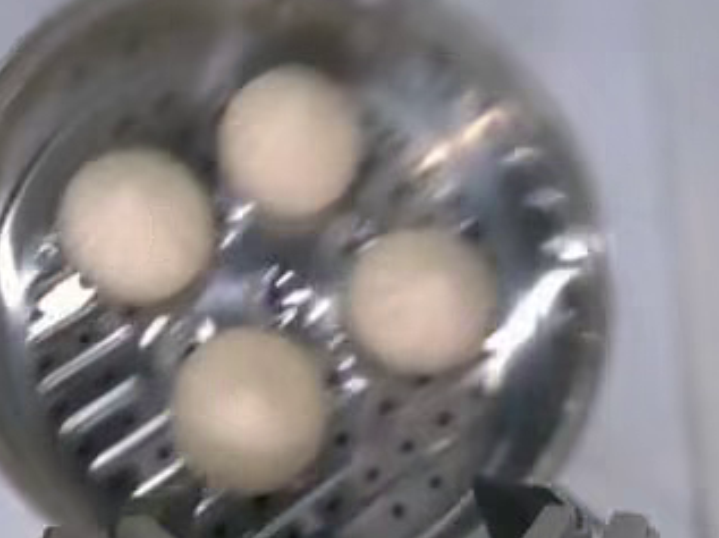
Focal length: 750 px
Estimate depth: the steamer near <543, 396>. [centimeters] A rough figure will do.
approx. 35 centimeters
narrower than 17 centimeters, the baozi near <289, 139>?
yep
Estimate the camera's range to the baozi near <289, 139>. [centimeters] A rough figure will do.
approx. 37 centimeters
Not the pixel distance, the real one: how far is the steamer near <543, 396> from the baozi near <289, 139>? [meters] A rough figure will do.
approx. 0.18 meters
